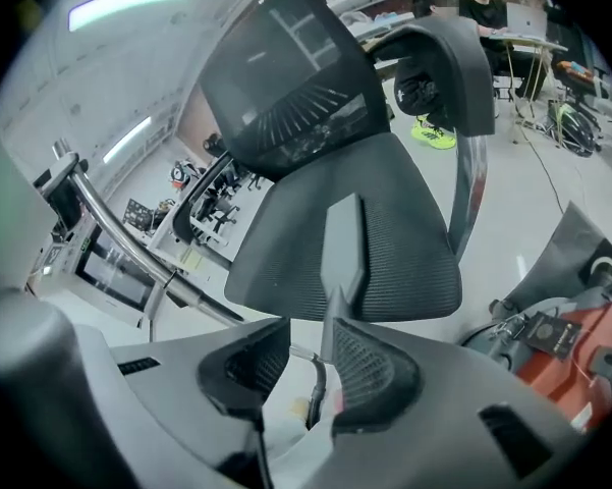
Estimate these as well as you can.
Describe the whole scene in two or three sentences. A wide-angle wrist camera looks out over a gripper at a black office chair with a mesh back, in a bright room with a pale floor and ceiling lights. A shiny metal tube runs along the left, and a red and grey object sits at the lower right. Tables, a laptop and assorted equipment fill the background.
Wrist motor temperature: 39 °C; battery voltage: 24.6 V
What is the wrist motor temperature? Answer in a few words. 39 °C
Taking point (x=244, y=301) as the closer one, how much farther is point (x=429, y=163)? 411 mm
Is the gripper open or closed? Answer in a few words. Partly open, with a narrow gap
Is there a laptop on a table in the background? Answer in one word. Yes
